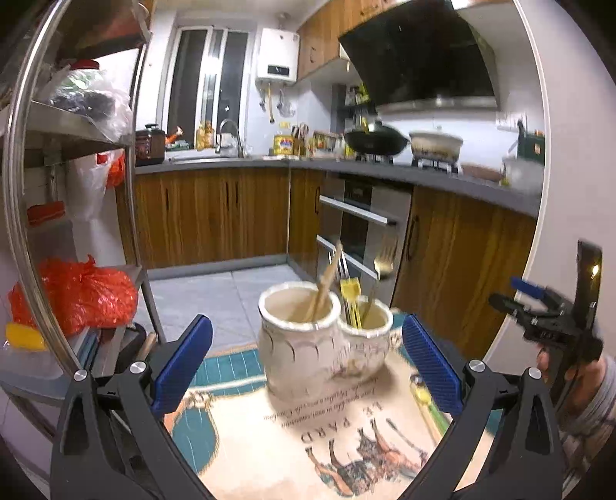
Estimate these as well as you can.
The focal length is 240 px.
What's the camera depth reading for the point at (300, 346), in cm? Number only.
21.3
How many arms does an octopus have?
An octopus has eight arms.
Camera-to-point at (221, 245) range, in cm? Number only.
155.0
Determine the distance from the point at (460, 187) to the point at (300, 346). (Unit: cm) Number only.
54.7
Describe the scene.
A gripper with blue pads reaches toward a pale ceramic utensil holder on a printed surface in a kitchen. Behind it are wood-grain cabinets, a dark countertop with cookware and a black range hood. A metal shelf with plastic bags stands on the left, and another gripper device is held by a hand on the right.
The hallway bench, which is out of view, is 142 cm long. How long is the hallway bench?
142 cm
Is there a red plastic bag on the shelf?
Yes, a red plastic bag is on the metal shelf at the left.
How far is the point at (316, 408) from where the picture was taken, in cm? Number only.
24.8
